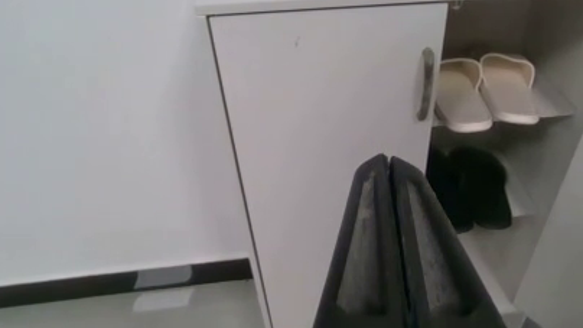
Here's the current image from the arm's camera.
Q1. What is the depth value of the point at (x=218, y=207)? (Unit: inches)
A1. Maybe 40.5 in.

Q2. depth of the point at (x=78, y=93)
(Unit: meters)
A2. About 0.830 m from the camera.

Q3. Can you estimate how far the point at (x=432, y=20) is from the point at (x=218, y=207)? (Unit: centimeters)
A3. Somewhere around 65.0 cm.

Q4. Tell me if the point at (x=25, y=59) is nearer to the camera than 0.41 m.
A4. Nope.

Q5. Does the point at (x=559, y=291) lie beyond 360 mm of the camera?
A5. Yep.

